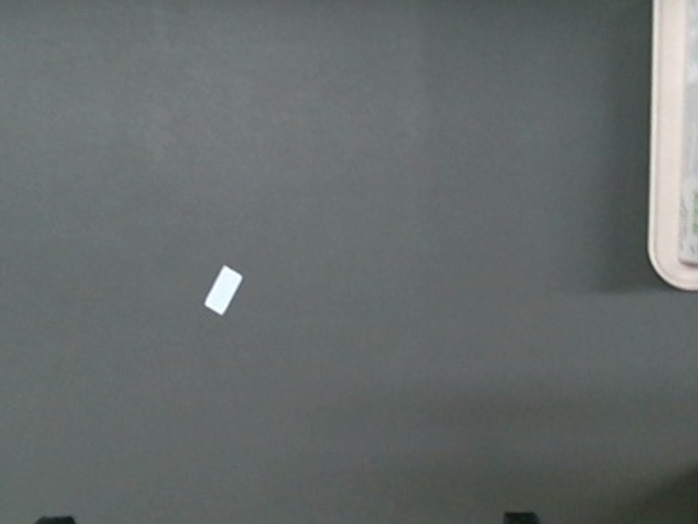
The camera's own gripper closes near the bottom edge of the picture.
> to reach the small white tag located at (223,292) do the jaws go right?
no
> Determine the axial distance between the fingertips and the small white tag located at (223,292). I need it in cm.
around 43.9 cm
